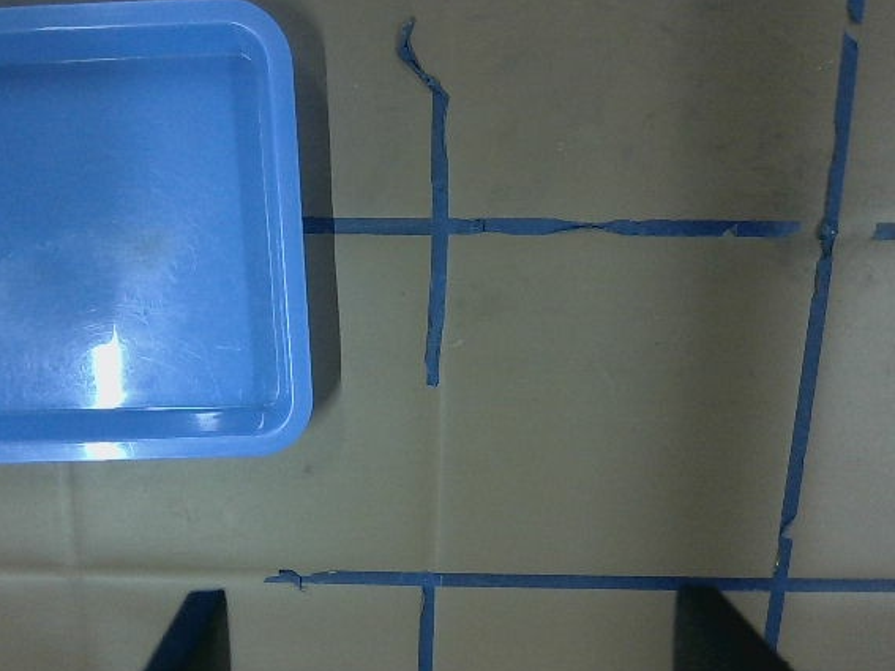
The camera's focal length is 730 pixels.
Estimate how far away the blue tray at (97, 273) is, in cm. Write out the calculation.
Actual span: about 26.4 cm
Edges: (85, 5), (98, 458)
Span in pixels = sqrt((98 - 85)^2 + (458 - 5)^2) = 453 px
Depth = focal length * actual span / span in pixels = 730 * 26.4 / 453 = 42.5 cm
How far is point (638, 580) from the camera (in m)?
0.500
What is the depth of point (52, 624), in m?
0.520
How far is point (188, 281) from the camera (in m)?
0.462
